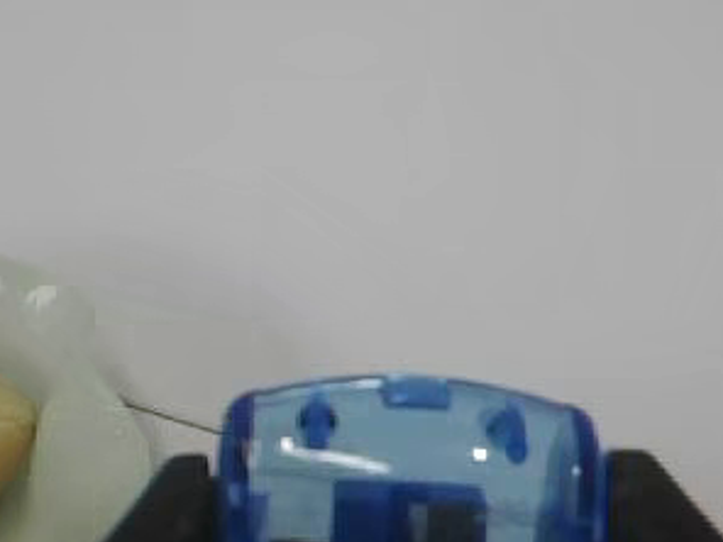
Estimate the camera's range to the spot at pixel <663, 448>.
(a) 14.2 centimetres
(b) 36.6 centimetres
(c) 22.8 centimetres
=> b
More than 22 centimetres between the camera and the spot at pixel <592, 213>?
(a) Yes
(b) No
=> a
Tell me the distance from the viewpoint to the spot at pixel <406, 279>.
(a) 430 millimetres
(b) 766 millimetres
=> a
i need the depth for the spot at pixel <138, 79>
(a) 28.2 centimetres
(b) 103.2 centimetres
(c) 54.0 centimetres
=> c
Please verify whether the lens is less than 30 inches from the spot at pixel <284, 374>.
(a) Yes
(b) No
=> a
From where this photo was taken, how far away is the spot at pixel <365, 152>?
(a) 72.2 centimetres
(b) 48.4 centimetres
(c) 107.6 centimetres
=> b
